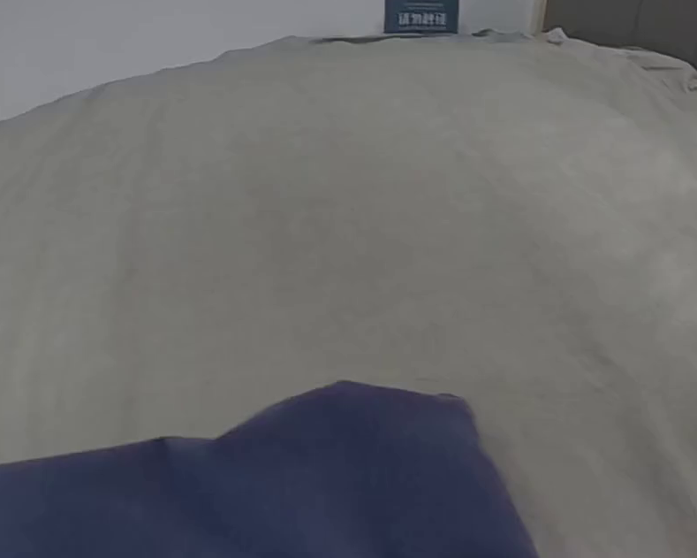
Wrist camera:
The surface at (502, 280) is it farther from camera than the surface at (358, 14)? Write 1 for yes and 0 for no. 0
How far off is the surface at (178, 33) from whoever took this picture (centimeters)? Roughly is fine. 95 cm
Can you tell how far the surface at (436, 64) is from the camera (centimeters)? Roughly is fine. 63 cm
Is the surface at (396, 515) more remote from the camera than the surface at (364, 145)? Write 1 for yes and 0 for no. 0
Would the surface at (676, 180) be more than 50 cm from the camera in this shot? Write 1 for yes and 0 for no. 0
